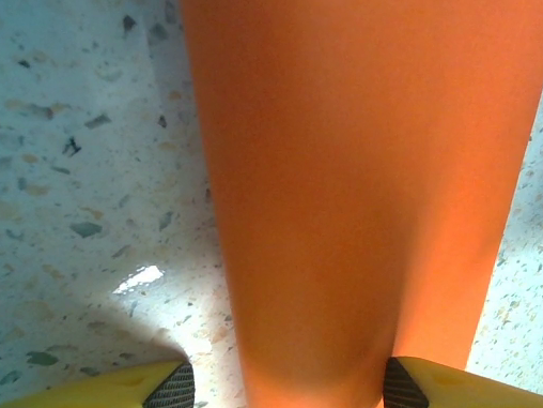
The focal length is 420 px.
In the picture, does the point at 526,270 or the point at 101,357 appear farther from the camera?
the point at 526,270

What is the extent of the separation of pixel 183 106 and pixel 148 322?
4.2 centimetres

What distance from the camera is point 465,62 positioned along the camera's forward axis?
83 millimetres

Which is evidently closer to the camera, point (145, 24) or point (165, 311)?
point (145, 24)

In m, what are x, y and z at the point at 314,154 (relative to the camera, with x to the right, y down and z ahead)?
(0.008, -0.009, 0.073)

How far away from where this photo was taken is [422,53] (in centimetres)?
7.6

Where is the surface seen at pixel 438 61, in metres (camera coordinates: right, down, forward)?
(0.032, -0.027, 0.079)

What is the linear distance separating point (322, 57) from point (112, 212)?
4.2cm

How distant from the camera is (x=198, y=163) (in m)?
0.071

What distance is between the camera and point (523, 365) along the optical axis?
7.11 inches

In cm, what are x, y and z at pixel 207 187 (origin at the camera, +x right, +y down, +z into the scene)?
(-1.1, -0.3, 7.4)

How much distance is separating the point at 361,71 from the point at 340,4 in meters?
0.011

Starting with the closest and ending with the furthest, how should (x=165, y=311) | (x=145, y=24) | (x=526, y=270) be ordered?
(x=145, y=24) < (x=165, y=311) < (x=526, y=270)

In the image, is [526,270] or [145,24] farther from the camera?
[526,270]

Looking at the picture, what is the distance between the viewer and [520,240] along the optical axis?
130 millimetres

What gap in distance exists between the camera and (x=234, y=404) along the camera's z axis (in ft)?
0.335

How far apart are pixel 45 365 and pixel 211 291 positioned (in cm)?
3.2

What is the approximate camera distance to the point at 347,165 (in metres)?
0.077

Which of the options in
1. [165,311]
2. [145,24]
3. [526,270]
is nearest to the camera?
[145,24]

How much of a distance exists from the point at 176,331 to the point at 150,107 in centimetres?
4.5

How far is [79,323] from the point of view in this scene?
74mm

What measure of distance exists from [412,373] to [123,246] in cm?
5.7

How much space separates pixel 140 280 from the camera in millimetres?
75
